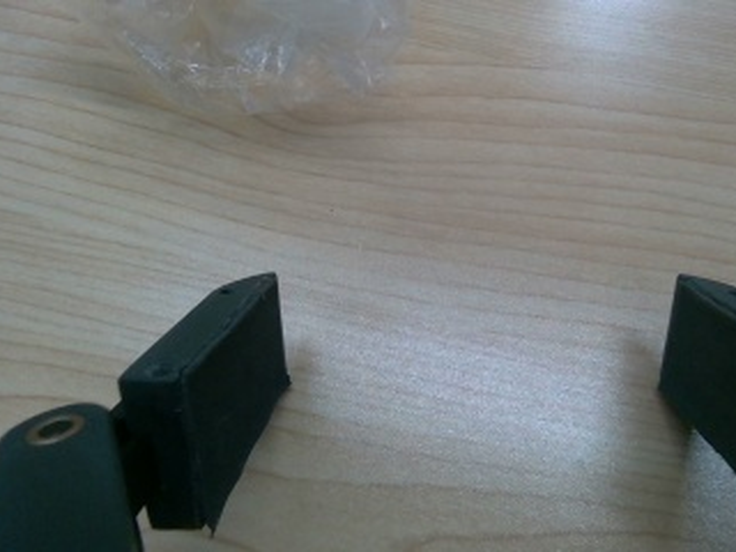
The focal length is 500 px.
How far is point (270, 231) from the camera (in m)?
0.121
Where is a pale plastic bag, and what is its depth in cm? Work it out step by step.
Location: (242, 56)
Edges: (132, 56), (392, 56)
Apparent span = 392 - 132 = 260 px
Physical span: about 6.8 cm
Distance = focal length * physical span / apparent span = 500 * 6.8 / 260 = 13.1 cm
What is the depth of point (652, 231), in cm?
12.1
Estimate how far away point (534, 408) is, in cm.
10.1
